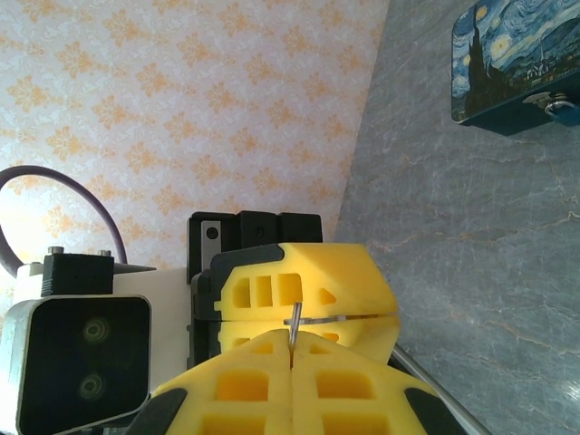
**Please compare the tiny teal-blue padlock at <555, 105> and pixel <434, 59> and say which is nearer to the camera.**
The tiny teal-blue padlock at <555, 105>.

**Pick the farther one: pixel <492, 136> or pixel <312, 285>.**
Pixel <492, 136>.

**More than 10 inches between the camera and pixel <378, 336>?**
No.

